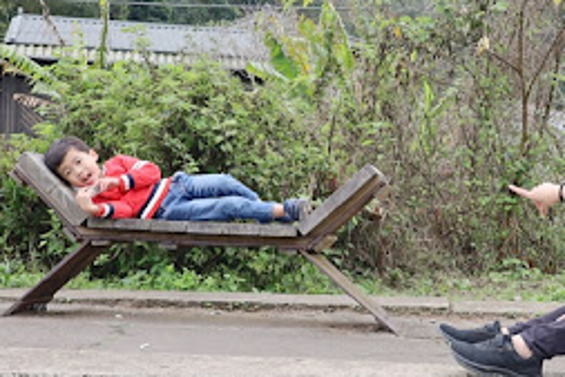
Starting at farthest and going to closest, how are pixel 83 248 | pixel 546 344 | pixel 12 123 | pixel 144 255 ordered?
pixel 12 123, pixel 144 255, pixel 83 248, pixel 546 344

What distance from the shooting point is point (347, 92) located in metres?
7.21

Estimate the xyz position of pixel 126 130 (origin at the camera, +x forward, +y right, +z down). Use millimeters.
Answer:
(6816, -1044, -398)

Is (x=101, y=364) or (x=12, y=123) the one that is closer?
(x=101, y=364)

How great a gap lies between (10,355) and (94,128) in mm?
3976

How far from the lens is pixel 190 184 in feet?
17.6

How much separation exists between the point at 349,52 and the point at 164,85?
1406 mm

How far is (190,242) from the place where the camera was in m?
5.03

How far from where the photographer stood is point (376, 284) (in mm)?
6732

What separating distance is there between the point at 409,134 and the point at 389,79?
45 cm

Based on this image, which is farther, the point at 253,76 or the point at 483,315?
the point at 253,76

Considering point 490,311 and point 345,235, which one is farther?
point 345,235

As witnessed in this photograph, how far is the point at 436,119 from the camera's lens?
7.44 meters

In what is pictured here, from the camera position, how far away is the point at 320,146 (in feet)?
22.8

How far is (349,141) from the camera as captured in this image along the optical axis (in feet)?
23.2

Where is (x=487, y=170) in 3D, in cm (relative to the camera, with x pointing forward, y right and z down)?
(743, 156, -13)

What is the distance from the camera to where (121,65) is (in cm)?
723

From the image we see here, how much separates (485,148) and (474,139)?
4.5 inches

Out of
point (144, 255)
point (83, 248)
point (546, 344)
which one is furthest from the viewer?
point (144, 255)

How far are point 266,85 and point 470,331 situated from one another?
14.2ft

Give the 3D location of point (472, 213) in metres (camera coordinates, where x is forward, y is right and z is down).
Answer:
(7.41, 1.44, 0.19)

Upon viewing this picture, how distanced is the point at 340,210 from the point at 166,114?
7.54 ft

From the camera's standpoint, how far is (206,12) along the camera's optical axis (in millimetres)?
37740
